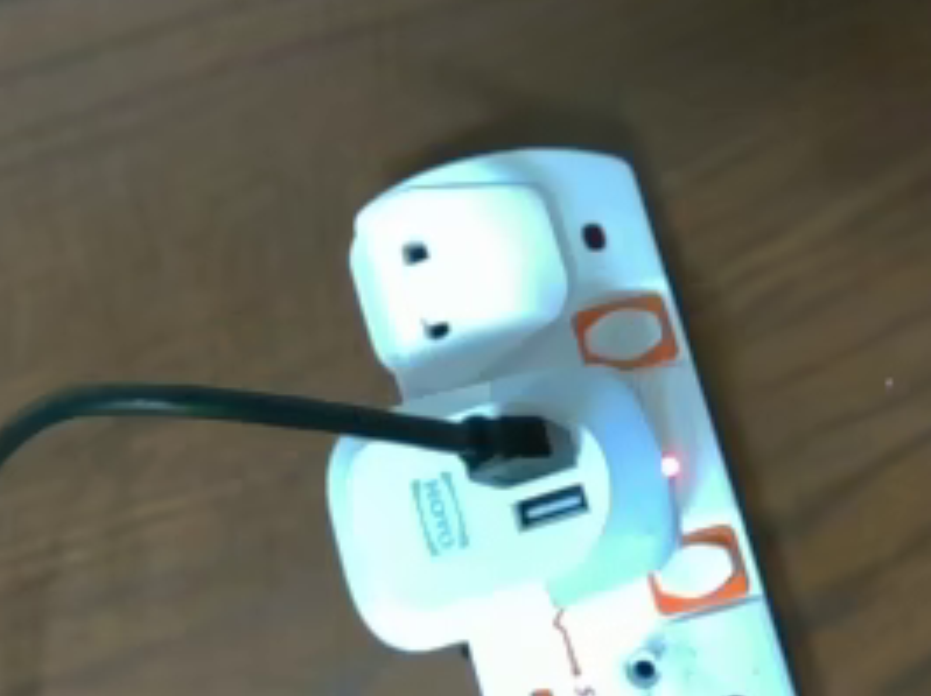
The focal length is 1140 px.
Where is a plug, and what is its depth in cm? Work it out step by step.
Position in the image: (460, 543)
Edge pixels: (342, 548), (658, 458)
Span in pixels = √((658 - 342)² + (548 - 458)²) = 329 px
Actual span ≈ 6.7 cm
Distance = focal length · actual span / span in pixels = 1140 · 6.7 / 329 = 23.2 cm
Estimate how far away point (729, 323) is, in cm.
27.9
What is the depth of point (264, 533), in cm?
30.3
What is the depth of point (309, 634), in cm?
29.8
